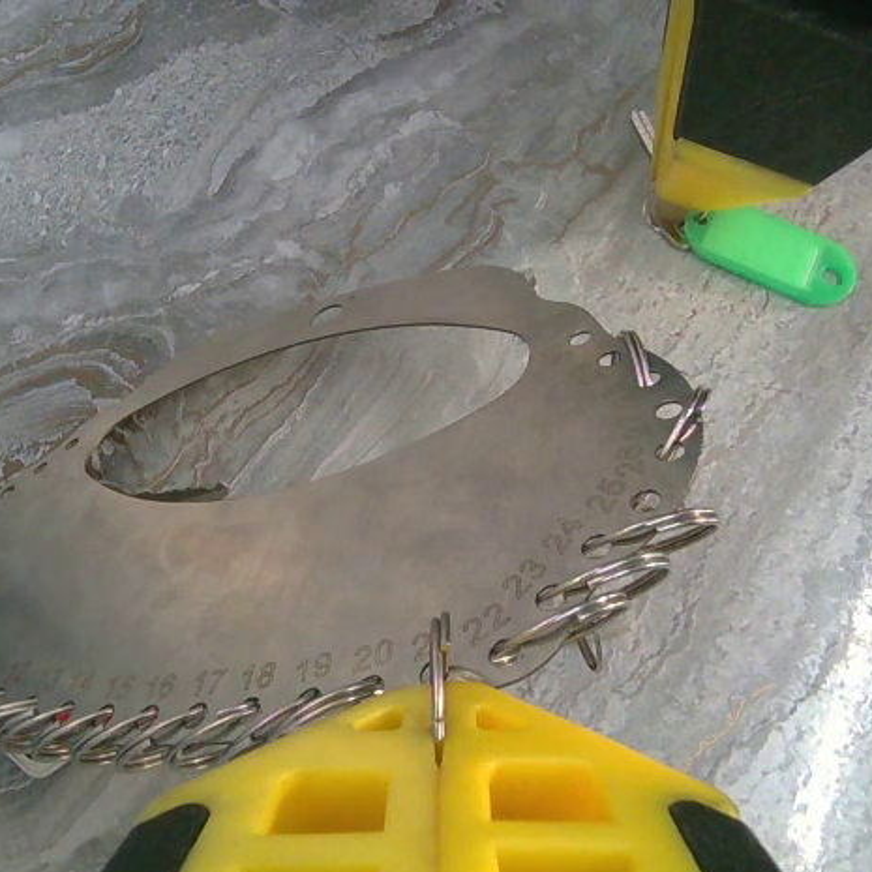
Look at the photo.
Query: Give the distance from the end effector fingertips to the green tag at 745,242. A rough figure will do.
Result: About 7 inches
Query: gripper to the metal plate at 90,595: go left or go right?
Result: Left
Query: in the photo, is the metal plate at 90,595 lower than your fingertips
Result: No
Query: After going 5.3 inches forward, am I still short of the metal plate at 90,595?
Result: No
